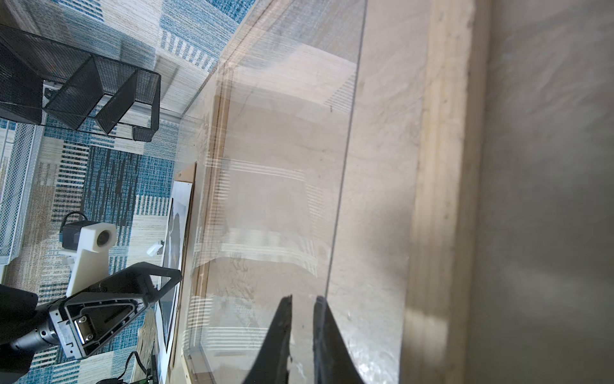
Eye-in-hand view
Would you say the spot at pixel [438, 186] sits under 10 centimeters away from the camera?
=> Yes
